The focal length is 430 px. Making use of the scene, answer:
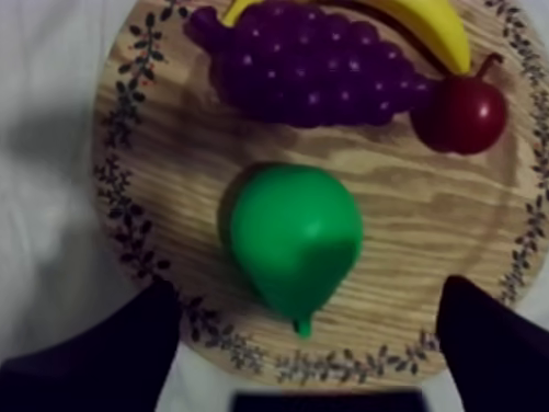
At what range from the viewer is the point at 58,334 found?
243 millimetres

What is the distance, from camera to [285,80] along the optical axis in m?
0.204

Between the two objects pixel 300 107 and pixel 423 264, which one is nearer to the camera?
pixel 300 107

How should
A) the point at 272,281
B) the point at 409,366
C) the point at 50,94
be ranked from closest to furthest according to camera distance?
1. the point at 272,281
2. the point at 50,94
3. the point at 409,366

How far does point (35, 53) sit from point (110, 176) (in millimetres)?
101

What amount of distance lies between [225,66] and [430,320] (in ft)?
0.671

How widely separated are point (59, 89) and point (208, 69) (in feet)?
0.315

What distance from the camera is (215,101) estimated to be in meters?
0.244

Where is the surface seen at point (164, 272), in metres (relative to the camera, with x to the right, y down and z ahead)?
(-0.064, 0.038, 0.240)

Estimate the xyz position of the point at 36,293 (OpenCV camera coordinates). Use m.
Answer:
(-0.155, 0.056, 0.240)

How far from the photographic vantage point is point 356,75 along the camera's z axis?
20.7cm

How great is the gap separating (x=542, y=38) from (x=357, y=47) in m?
0.192

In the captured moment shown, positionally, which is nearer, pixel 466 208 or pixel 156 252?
pixel 156 252

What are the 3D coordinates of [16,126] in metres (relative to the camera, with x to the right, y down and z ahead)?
(-0.165, -0.051, 0.231)

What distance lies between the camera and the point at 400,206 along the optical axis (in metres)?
0.262

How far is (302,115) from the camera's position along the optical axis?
0.717 feet

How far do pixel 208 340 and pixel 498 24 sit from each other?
29.1 centimetres

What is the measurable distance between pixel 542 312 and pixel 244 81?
11.26 inches

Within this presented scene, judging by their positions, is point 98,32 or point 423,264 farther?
point 423,264

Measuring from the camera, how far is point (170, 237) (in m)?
0.241

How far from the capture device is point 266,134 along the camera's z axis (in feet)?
0.820

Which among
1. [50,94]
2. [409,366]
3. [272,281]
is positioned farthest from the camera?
[409,366]

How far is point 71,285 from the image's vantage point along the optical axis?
0.796ft
